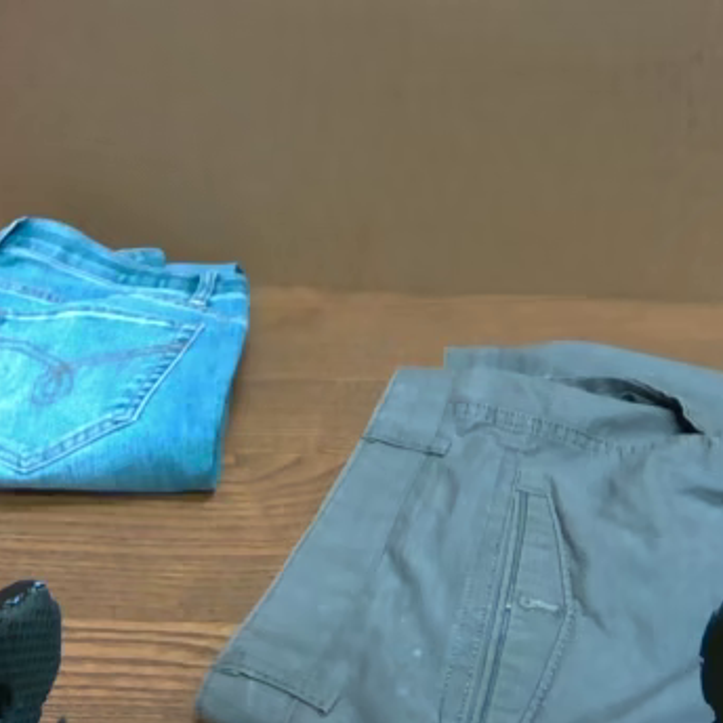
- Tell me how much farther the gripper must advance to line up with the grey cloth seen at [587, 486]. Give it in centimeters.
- About 24.7 centimeters.
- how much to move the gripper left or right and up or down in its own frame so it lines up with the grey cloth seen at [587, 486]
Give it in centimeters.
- It's 11.2 centimeters right and 14.9 centimeters down in the gripper's frame.
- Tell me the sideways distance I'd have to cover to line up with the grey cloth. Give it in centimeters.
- Just about 11.2 centimeters right.
